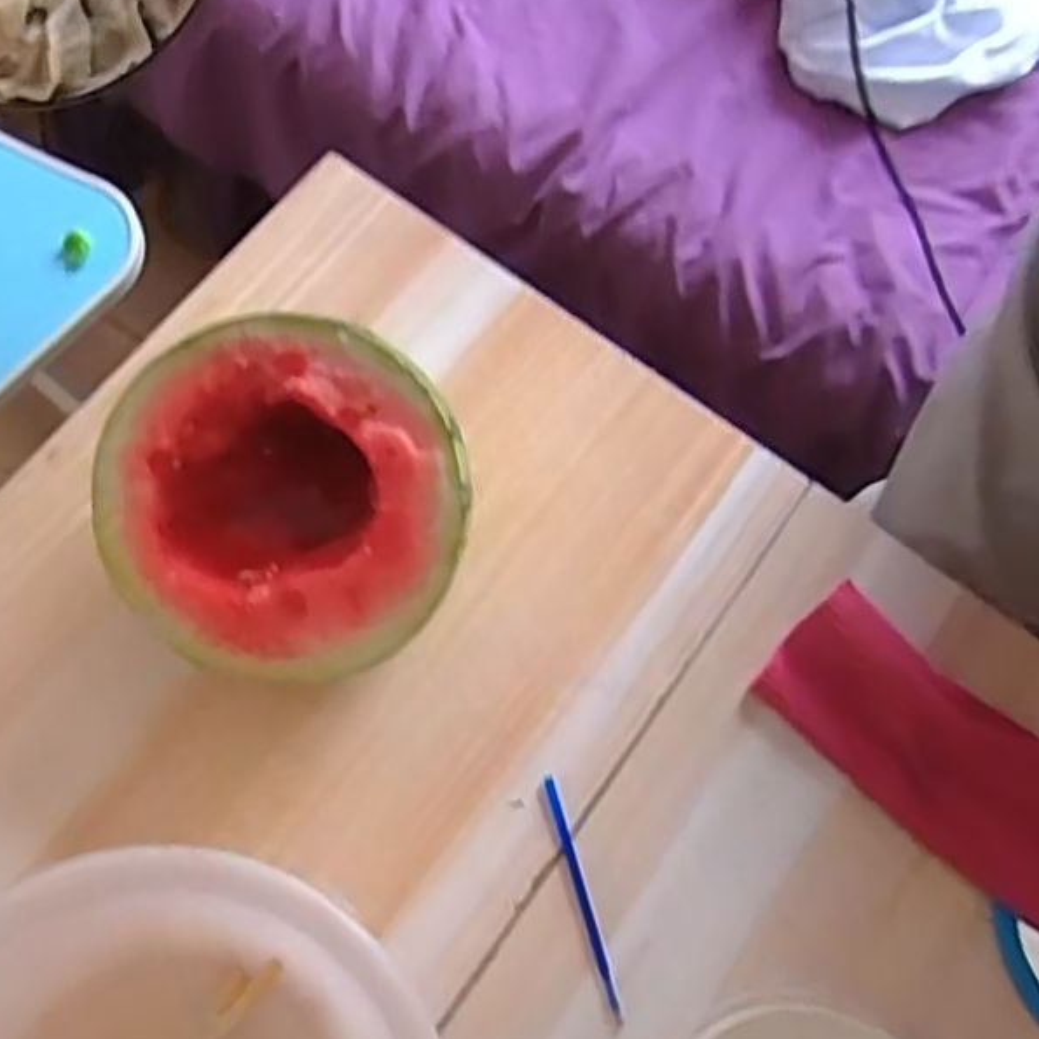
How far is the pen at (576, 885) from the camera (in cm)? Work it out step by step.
Edge pixels: (545, 775), (622, 1026)
Physical span across the view: about 12.5 cm
Span in pixels = sqrt((622 - 545)^2 + (1026 - 775)^2) = 263 px
Focal length: about 1070 px
Depth = focal length * physical span / span in pixels = 1070 * 12.5 / 263 = 50.9 cm
